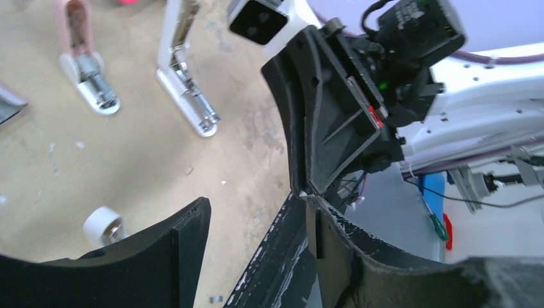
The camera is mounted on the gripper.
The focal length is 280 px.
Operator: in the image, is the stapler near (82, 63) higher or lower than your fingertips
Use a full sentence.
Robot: In the image, the stapler near (82, 63) appears higher than the fingertips.
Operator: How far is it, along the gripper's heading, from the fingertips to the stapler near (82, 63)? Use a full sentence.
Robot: The approach-axis offset between the TCP and the stapler near (82, 63) is 6.5 inches.
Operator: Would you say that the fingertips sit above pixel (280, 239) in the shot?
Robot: Yes.
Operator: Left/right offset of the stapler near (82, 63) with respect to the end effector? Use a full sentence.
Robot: The sideways correction needed to align the end effector with the stapler near (82, 63) is 7.2 inches left.
